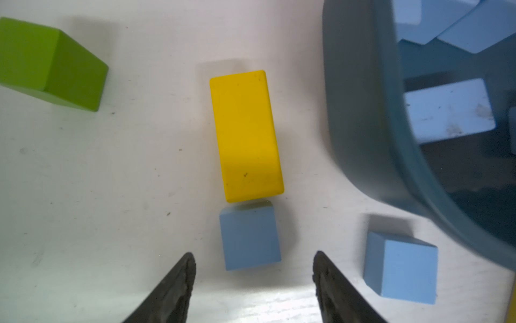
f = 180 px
### If this picture were projected onto a translucent screen, which side would the green cube at pixel [49, 67] be on for someone watching from behind it: left or right?
right

### If I stand where the camera is, which way do I move my hand to go from the green cube at pixel [49, 67] to the yellow block at pixel [244, 125], left or right?
right

### In a horizontally mirrored copy of this shot, the blue block at pixel [400, 271] sits on which side of the yellow block at pixel [244, 125], right or left?
left

